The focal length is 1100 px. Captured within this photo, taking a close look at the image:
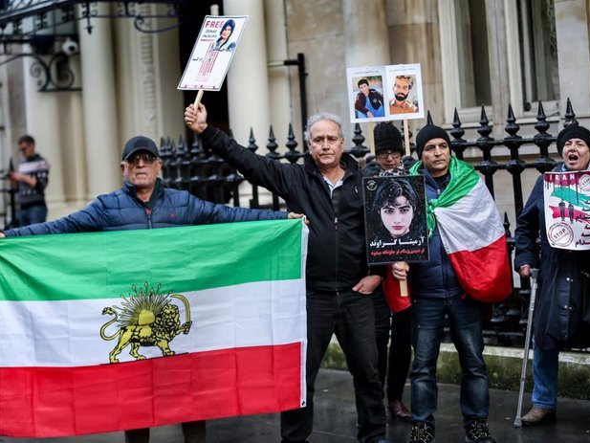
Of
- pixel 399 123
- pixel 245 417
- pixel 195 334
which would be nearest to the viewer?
pixel 195 334

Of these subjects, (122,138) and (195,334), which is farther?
(122,138)

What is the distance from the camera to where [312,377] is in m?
6.61

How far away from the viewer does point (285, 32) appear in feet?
43.2

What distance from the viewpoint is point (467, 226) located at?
21.6ft

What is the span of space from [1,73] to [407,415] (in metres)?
11.6

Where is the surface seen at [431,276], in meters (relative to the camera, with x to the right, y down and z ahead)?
(0.82, 0.33, 6.62)

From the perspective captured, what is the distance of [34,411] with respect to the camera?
20.6ft

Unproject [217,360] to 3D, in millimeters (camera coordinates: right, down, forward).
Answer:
(-458, 820, 6511)

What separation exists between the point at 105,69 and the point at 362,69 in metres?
9.04

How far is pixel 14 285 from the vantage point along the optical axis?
6.33m

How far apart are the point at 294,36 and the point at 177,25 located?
174 centimetres

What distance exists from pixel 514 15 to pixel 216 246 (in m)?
5.75

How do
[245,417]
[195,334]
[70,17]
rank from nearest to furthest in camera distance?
[195,334] → [245,417] → [70,17]

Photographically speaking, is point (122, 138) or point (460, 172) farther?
point (122, 138)

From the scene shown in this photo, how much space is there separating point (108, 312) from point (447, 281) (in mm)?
2012

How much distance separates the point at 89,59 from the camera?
15540 millimetres

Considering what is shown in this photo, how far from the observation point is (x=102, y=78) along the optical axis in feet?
51.0

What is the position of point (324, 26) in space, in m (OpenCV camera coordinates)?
(0.34, -2.26, 12.80)

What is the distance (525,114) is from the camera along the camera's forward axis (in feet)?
36.5

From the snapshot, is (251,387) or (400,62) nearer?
(251,387)

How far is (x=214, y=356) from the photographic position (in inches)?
256

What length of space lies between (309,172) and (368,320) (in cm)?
94
